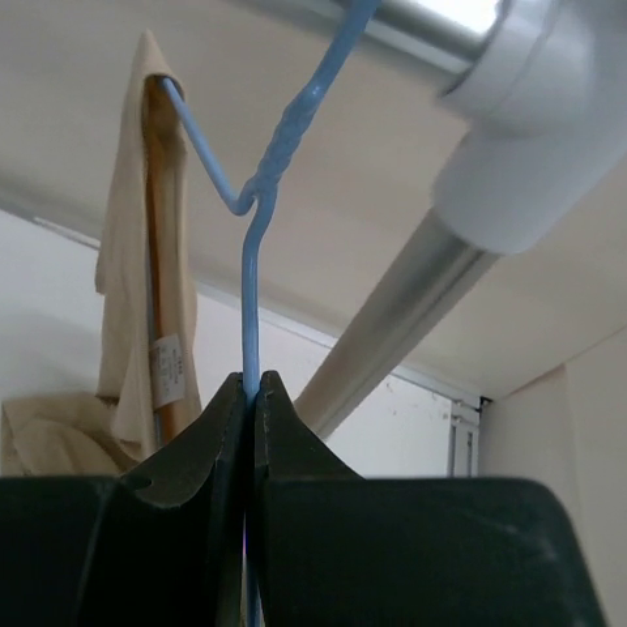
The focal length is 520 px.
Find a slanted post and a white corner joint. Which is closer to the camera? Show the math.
Slanted post: pixel (389, 327), depth ≈ 14.1 cm
White corner joint: pixel (561, 118), depth ≈ 8.2 cm
Compare the depths: 8.2 < 14.1
Closer: white corner joint
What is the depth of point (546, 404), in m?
0.735
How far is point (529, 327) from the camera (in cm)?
69.1
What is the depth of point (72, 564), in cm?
3.0
